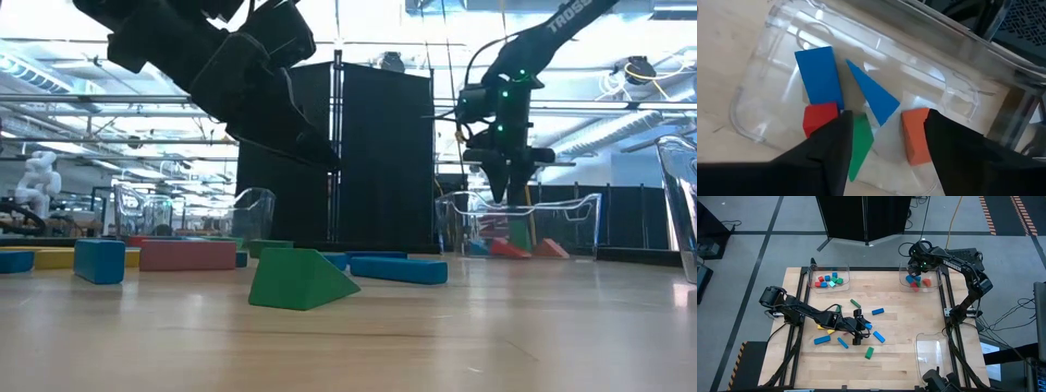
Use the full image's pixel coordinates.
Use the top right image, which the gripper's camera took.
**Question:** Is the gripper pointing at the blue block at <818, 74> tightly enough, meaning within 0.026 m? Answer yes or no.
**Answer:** no

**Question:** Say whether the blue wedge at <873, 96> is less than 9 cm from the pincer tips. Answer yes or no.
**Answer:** yes

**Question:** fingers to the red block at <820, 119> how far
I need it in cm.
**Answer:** I'd put it at 9.3 cm.

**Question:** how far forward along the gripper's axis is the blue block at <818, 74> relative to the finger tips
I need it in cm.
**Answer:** It's 7.4 cm.

